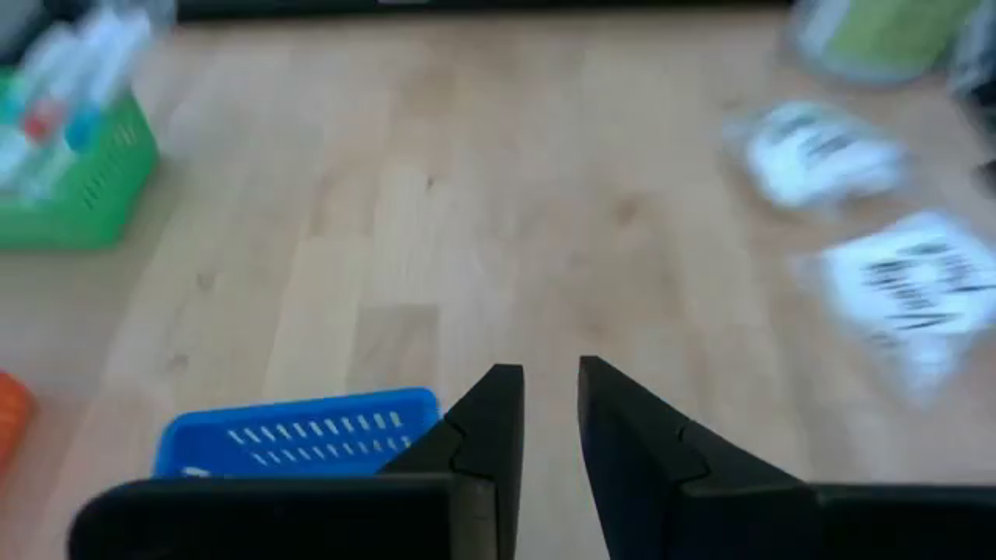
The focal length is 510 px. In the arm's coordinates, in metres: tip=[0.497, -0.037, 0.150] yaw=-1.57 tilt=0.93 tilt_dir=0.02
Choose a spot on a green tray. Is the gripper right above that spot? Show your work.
Green tray: at (78, 220)
Spot straight below the gripper: (532, 504)
Error right in the picture: about -0.262 m
Error up in the picture: about 0.148 m
Picture right, in the arm's axes = (cos(yaw), sin(yaw)) = (cos(-1.57), sin(-1.57)) = (0.001, -1.000)
Picture up, in the arm's axes = (-sin(yaw), cos(yaw)) = (1.000, 0.001)
Move = error right * picture right + error up * picture up = -0.262 * (0.001, -1.000) + 0.148 * (1.000, 0.001) = (0.148, 0.262) m
New position = tip + move = (0.497, -0.037) + (0.148, 0.262) = (0.645, 0.225) m
Distance to move = sqrt(0.148^2 + 0.262^2) = 0.301 m
Lined up (within 0.02 m)? 0.301 >= 0.02, so no
